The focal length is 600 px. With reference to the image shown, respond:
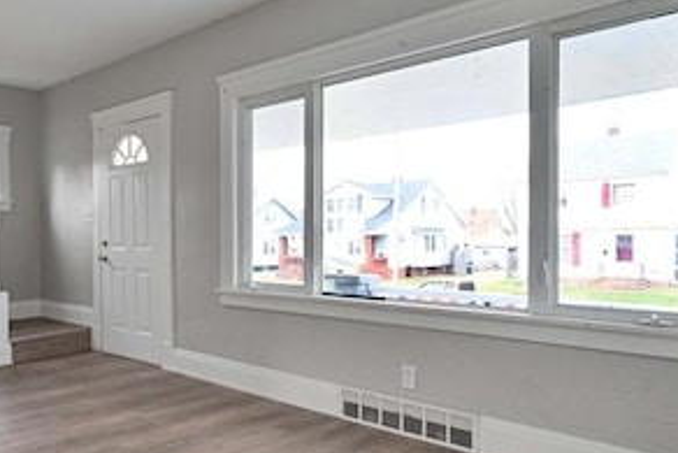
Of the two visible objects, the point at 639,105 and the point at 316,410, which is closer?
the point at 639,105

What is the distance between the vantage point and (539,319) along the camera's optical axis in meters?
3.15

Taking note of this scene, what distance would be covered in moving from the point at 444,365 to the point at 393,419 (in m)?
0.46

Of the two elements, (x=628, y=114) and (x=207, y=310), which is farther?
(x=207, y=310)

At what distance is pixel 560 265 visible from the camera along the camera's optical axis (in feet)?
10.4

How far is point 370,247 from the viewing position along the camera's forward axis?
12.8 feet

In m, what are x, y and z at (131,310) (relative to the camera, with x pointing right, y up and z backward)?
(-1.91, -0.77, -5.20)

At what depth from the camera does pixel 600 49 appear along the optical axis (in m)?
3.12

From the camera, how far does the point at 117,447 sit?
9.97ft

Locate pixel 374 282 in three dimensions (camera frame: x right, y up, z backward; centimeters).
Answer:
(17, -35, -387)

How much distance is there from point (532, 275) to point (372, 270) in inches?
38.6

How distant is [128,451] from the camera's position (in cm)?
299

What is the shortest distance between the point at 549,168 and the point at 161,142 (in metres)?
3.04

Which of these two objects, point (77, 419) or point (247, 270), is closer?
point (77, 419)

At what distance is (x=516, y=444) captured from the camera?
321cm

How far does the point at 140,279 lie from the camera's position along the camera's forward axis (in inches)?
201

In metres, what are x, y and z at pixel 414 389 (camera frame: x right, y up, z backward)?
(0.37, -0.91, -3.54)

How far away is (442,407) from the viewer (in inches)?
135

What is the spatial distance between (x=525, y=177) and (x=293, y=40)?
1.78 metres

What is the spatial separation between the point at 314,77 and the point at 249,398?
7.28 ft

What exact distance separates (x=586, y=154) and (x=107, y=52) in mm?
3898
